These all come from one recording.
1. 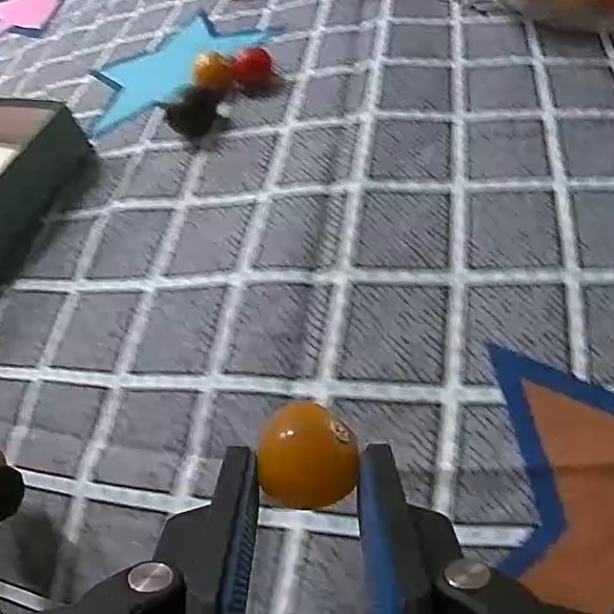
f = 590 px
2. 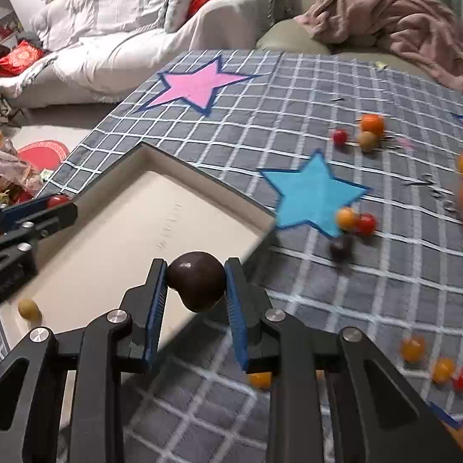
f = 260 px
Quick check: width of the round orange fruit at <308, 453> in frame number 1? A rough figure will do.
21 mm
